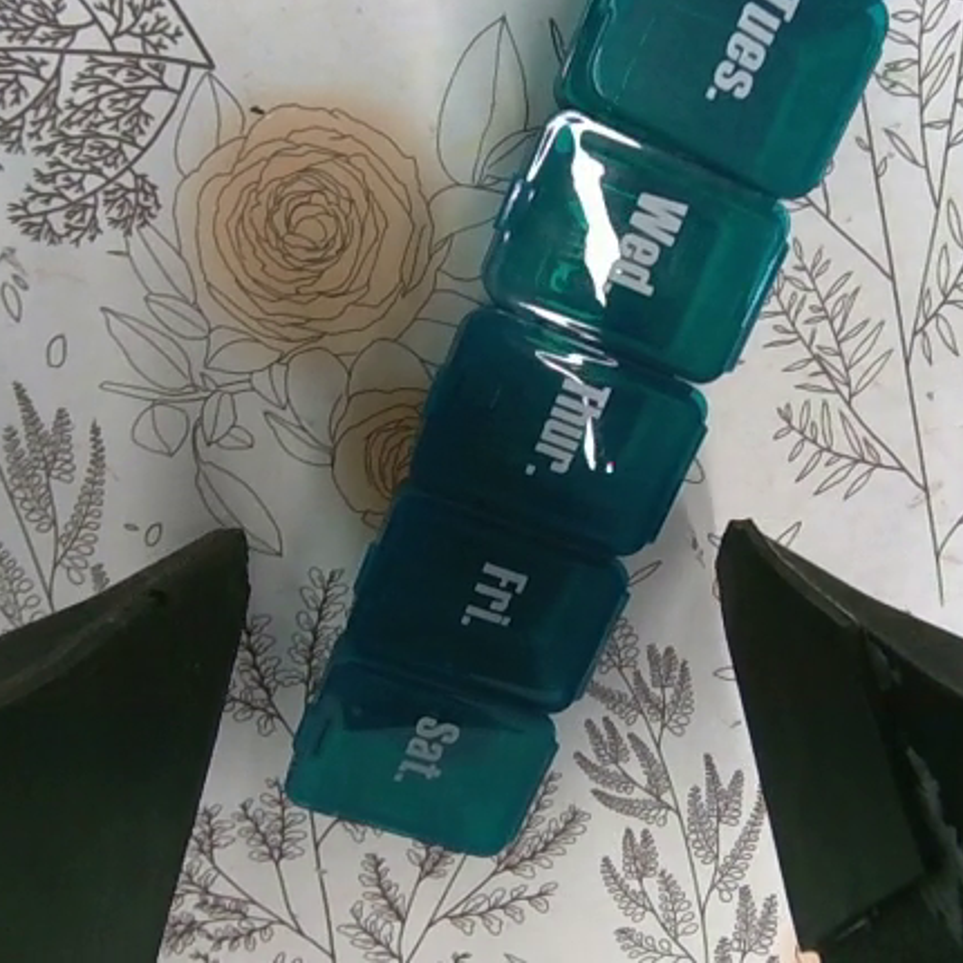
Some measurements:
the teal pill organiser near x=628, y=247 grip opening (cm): 3
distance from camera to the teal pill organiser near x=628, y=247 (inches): 5
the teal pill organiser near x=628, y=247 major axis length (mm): 39
